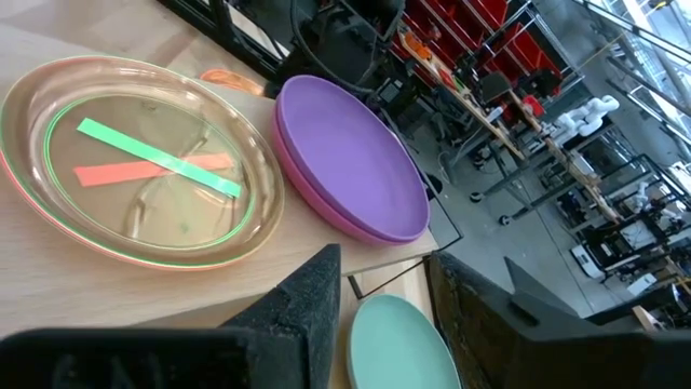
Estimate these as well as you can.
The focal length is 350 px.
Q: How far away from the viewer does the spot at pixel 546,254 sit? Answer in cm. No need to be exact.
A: Depth: 428 centimeters.
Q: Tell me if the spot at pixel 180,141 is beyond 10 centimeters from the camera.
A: Yep.
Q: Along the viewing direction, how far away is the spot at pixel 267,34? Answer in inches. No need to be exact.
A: Depth: 31 inches.
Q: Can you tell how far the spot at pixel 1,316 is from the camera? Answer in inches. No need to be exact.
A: That's 5 inches.
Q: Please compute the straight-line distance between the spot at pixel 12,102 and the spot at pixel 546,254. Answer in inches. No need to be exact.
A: Straight line: 194 inches.
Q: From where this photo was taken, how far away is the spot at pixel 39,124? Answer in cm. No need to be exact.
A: It's roughly 18 centimeters from the lens.
